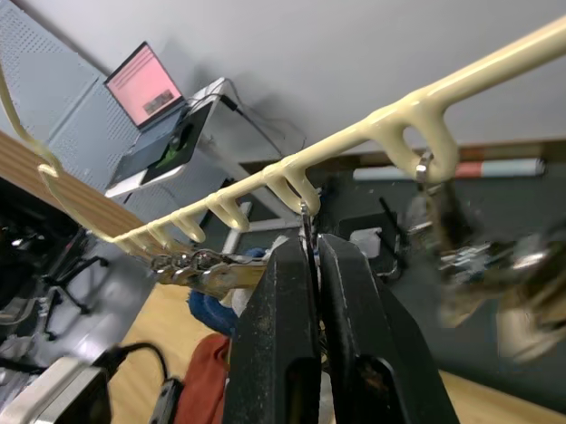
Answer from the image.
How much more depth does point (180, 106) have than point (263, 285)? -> 104.8 centimeters.
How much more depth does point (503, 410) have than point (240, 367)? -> 21.9 centimeters.
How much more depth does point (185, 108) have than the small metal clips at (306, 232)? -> 100.8 centimeters.
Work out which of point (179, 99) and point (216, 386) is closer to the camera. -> Point (216, 386).
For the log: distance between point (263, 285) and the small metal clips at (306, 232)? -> 2.7 centimeters.
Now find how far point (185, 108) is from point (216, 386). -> 90.0 centimeters.
